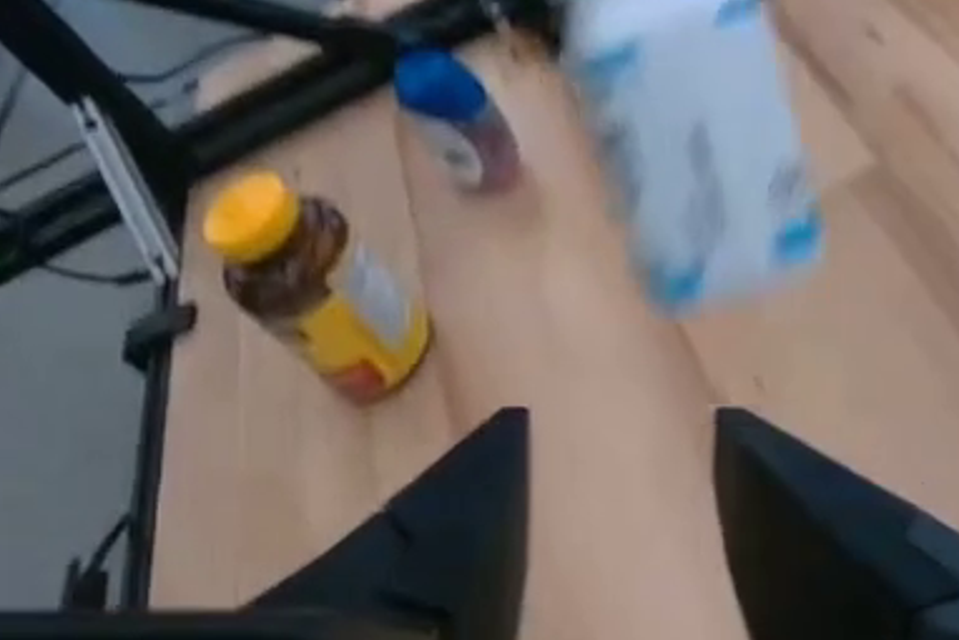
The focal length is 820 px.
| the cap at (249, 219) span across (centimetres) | 4.5 |
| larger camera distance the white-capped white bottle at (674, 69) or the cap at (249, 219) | cap |
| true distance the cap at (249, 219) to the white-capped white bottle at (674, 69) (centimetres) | 29.8 |
